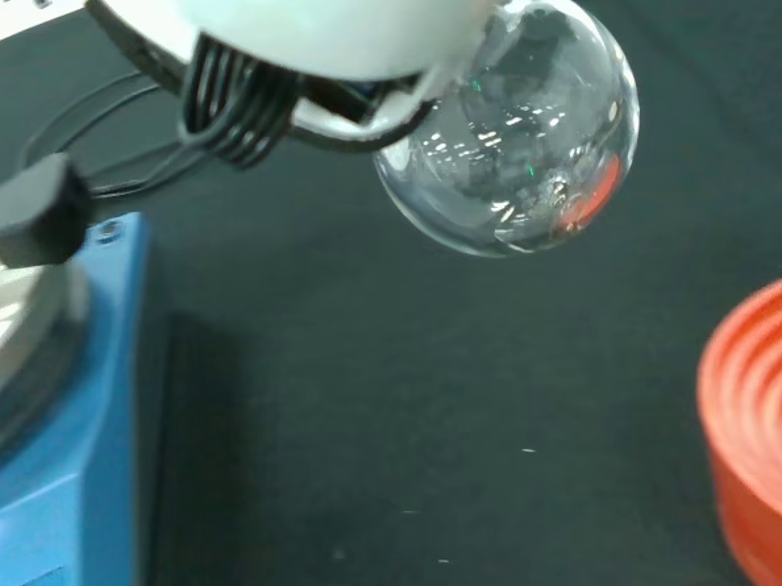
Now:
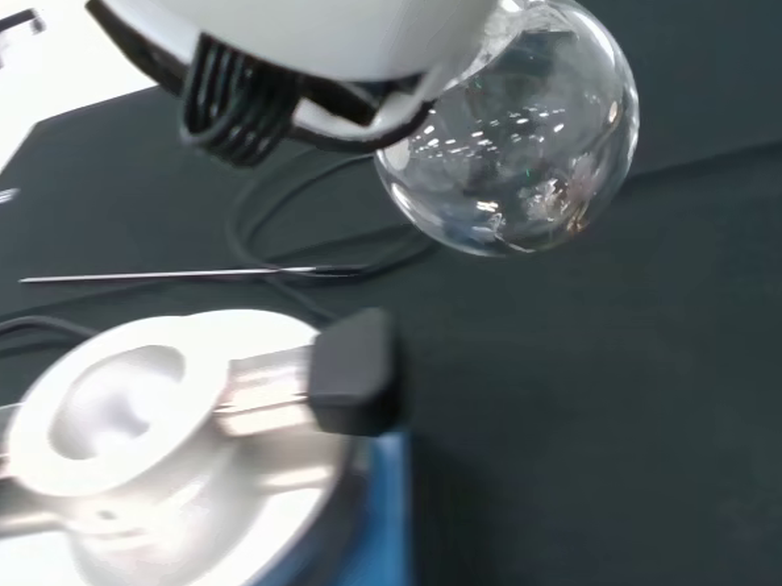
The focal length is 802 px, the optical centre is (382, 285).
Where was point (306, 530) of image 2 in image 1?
out of view
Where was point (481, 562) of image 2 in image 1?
[233, 403]
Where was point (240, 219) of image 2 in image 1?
[32, 160]
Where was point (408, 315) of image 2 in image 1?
[185, 215]
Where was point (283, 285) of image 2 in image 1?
hidden
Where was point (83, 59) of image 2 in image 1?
out of view
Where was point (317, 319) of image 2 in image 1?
hidden
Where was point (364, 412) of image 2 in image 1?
[33, 238]
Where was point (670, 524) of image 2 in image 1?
[395, 338]
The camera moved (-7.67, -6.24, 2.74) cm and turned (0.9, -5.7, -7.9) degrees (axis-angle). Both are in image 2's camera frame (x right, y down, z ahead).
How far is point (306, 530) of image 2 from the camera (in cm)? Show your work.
Match in image 1: out of view, so can't triangulate
Depth: about 24.3 cm
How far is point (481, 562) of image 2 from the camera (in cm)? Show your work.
Match in image 1: (233, 403)
Lens distortion: small
Corrected for the turn = (233, 403) rotated by (-0.9, 5.7, 7.9) degrees = (298, 398)
Disparity in x = 298 - 481 = -183 px
Pixels from centre = 298 - 382 = -84 px
Depth = (focal length * move right - pixels from centre * move ahead) / disparity = (802 * (-7.67) - (-84) * 2.74) / (-183) = (-6151.34 - (-230.16)) / (-183) = -5921.18 / (-183) = 32.4 cm
